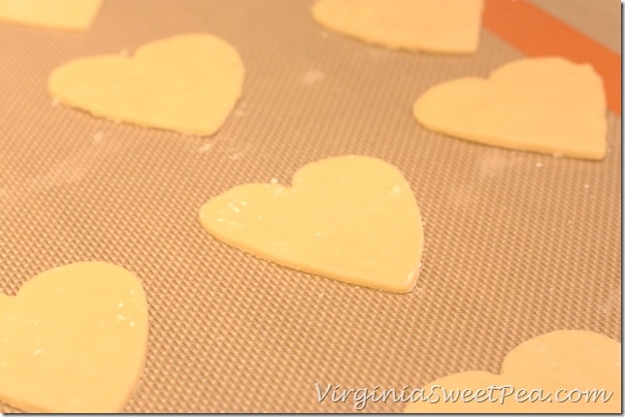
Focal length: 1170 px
What distance separates the heart-shaped cookie dough located at (328, 222) from the camera? -> 34.6 cm, roughly.
